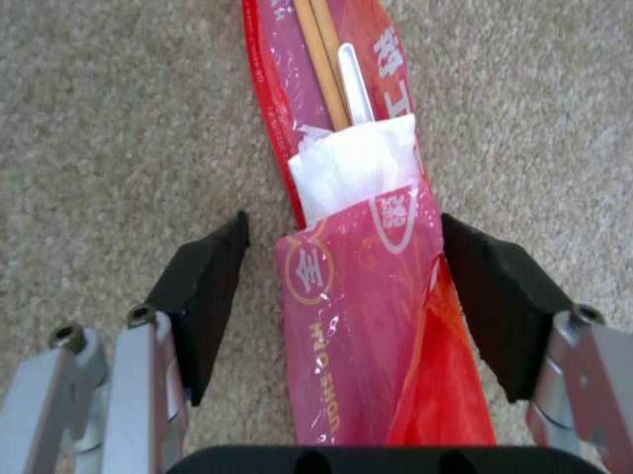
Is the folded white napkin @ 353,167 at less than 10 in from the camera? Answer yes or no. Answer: Yes
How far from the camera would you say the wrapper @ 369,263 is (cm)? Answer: 10.7 cm
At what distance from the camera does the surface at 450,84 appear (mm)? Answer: 154 mm
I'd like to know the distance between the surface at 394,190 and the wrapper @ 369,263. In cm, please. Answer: 2.0 cm
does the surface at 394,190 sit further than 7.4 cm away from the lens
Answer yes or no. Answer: Yes
